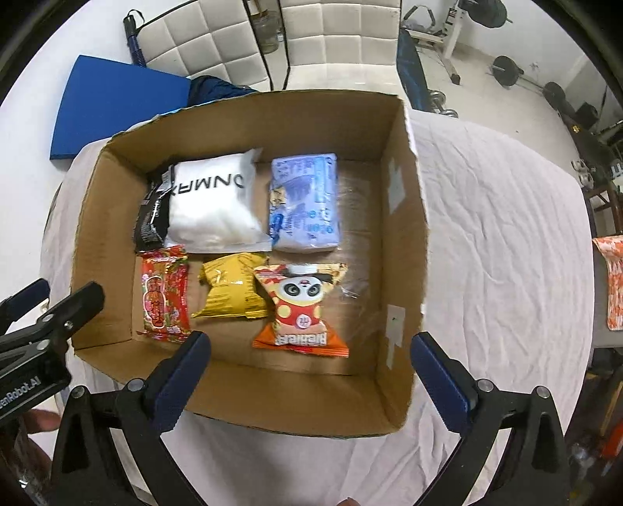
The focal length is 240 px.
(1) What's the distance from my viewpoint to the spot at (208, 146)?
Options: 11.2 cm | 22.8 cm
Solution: 22.8 cm
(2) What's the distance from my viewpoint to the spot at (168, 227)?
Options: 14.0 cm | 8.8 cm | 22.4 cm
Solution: 22.4 cm
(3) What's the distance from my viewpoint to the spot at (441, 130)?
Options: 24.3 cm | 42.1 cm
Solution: 24.3 cm
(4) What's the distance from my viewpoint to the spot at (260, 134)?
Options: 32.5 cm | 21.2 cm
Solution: 21.2 cm
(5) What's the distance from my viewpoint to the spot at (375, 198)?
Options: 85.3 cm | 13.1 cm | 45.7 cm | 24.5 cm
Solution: 24.5 cm
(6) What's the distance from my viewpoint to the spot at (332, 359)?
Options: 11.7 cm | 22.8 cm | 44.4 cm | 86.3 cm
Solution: 22.8 cm
